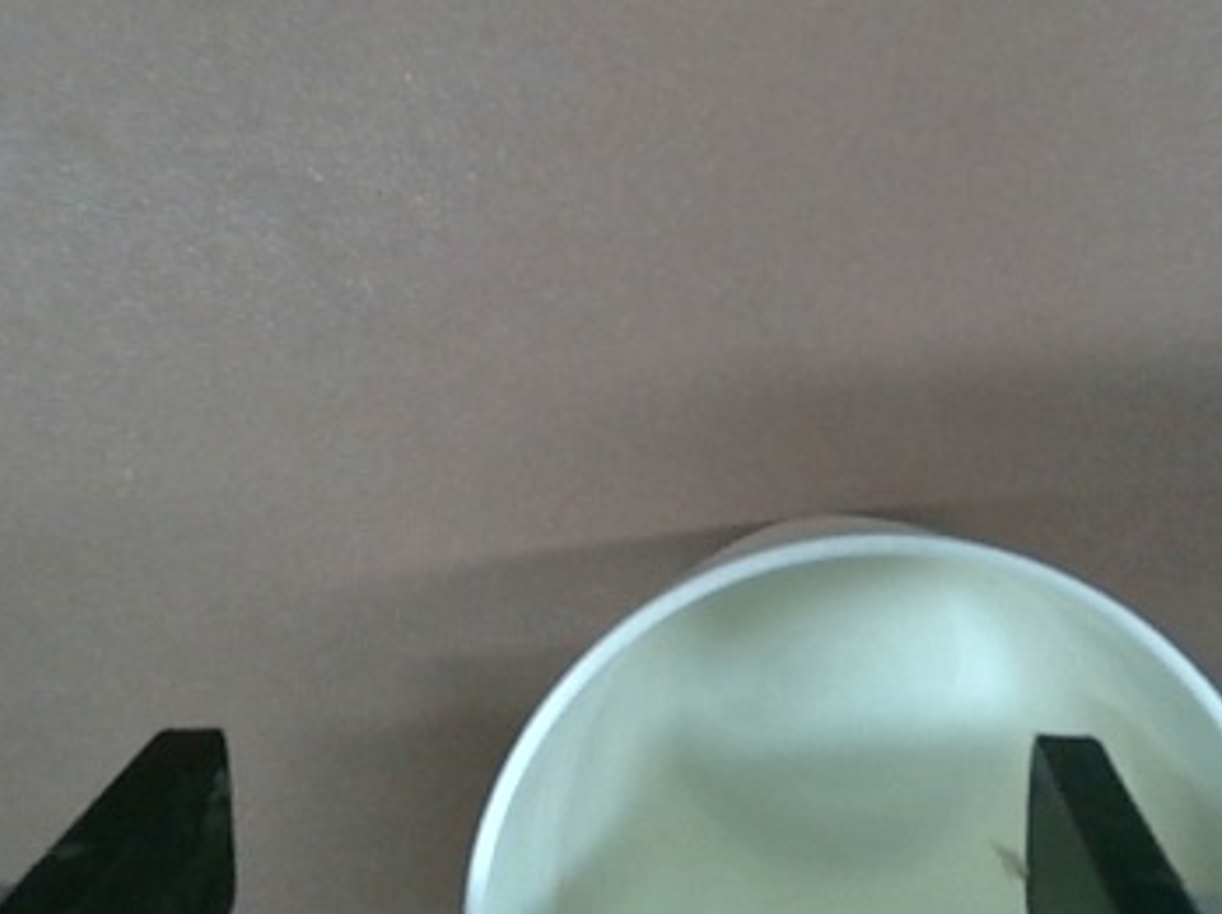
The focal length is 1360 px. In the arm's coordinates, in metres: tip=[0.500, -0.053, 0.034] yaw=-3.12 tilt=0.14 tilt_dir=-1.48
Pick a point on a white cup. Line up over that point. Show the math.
White cup: at (747, 905)
Going straight down, the gripper lands at: (643, 753)
Offset right in the image ≈ 0.014 m
Offset up in the image ≈ -0.021 m
Image right, in the arm's axes = (cos(yaw), sin(yaw)) = (cos(-3.12), sin(-3.12)) = (-1.000, -0.022)
Image up, in the arm's axes = (-sin(yaw), cos(yaw)) = (0.022, -1.000)
Move = offset right × image right + offset up × image up = 0.014 × (-1.000, -0.022) + (-0.021) × (0.022, -1.000) = (-0.014, 0.021) m
Target = tip + move = (0.500, -0.053) + (-0.014, 0.021) = (0.486, -0.032) m
Length of the move = √((-0.014)² + 0.021²) = 0.025 m
Already lined up (within 0.02 m)? 0.025 ≥ 0.02, so no
